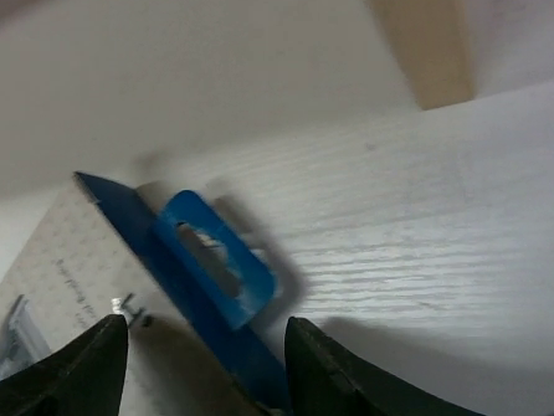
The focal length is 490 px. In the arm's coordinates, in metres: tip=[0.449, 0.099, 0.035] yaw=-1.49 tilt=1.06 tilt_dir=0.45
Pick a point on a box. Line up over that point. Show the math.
Box: at (172, 390)
Spot straight below the gripper: (196, 319)
Offset right in the image ~ -0.006 m
Offset up in the image ~ -0.021 m
Image right, in the arm's axes = (cos(yaw), sin(yaw)) = (cos(-1.49), sin(-1.49)) = (0.081, -0.997)
Image up, in the arm's axes = (-sin(yaw), cos(yaw)) = (0.997, 0.081)
Move = offset right * image right + offset up * image up = -0.006 * (0.081, -0.997) + (-0.021) * (0.997, 0.081) = (-0.021, 0.004) m
Goal = tip + move = (0.449, 0.099) + (-0.021, 0.004) = (0.428, 0.103) m
Length of the move = sqrt((-0.021)**2 + 0.004**2) = 0.021 m
Lined up before the move (within 0.02 m)? 0.021 >= 0.02, so no
